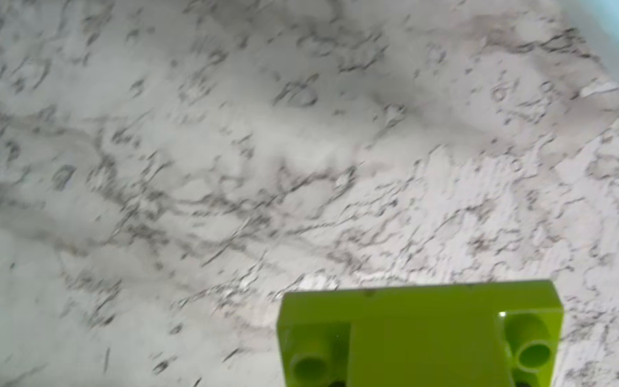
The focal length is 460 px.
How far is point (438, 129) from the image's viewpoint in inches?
7.29

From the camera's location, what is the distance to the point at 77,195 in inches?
7.85

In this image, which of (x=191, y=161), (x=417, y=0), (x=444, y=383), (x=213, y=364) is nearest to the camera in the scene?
(x=444, y=383)

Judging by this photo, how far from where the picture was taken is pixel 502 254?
19.7 cm

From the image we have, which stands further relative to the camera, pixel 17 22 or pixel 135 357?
pixel 135 357

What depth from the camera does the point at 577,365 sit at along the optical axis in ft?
0.684

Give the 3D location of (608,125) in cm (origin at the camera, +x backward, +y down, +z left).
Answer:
(-18.0, -2.8, -13.5)

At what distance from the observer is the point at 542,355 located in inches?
3.67

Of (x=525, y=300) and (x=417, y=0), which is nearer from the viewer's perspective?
(x=525, y=300)

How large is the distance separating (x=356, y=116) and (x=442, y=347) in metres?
0.115

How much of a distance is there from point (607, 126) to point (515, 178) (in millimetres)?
48

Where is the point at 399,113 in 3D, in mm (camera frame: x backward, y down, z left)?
(-185, -31, -39)

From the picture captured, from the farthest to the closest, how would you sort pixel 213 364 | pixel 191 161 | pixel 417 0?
pixel 213 364 > pixel 191 161 > pixel 417 0

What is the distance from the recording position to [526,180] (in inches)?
7.41

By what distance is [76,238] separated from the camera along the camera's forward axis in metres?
0.204

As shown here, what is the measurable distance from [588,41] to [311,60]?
0.117 metres

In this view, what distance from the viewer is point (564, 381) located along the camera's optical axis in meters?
0.211

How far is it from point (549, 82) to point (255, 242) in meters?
0.140

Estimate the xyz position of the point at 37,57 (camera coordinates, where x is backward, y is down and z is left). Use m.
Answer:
(-0.188, -0.046, 0.092)

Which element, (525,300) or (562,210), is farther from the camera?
(562,210)

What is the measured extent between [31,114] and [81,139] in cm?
1.8

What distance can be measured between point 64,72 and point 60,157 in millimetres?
29

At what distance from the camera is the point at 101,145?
0.638 ft
